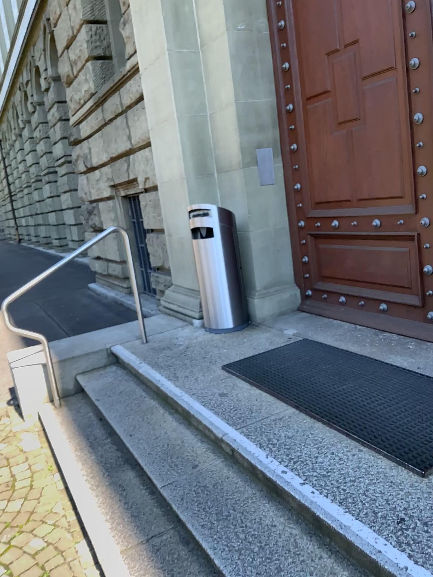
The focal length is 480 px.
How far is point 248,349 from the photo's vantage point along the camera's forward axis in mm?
3449

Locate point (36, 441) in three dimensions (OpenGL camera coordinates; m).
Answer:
(-1.26, -1.12, -3.39)

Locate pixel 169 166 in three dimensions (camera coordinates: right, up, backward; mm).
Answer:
(-404, 1006, -4215)

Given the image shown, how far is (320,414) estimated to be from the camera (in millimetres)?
2297

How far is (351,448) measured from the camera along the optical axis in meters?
2.01

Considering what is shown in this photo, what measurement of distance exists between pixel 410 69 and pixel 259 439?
7.47ft

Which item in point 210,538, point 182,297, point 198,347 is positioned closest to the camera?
point 210,538

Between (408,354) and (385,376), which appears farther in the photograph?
(408,354)

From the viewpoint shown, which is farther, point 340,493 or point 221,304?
point 221,304

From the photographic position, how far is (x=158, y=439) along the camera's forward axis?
8.71 feet

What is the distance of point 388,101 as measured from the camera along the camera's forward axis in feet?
9.82

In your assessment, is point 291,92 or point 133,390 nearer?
point 133,390

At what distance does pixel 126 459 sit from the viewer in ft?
9.00

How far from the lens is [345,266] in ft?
12.0

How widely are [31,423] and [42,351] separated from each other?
553 mm

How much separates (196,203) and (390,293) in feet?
6.02

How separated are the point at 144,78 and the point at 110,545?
3.84 m

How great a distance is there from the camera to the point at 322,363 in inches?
116

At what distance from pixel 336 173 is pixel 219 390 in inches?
71.5

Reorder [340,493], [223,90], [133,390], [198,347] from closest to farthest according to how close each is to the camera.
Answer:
[340,493]
[133,390]
[198,347]
[223,90]

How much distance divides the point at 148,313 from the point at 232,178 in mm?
1571

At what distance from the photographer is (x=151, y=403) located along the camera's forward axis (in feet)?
10.1

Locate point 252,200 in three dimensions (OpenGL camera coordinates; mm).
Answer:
(304, 669, -3965)
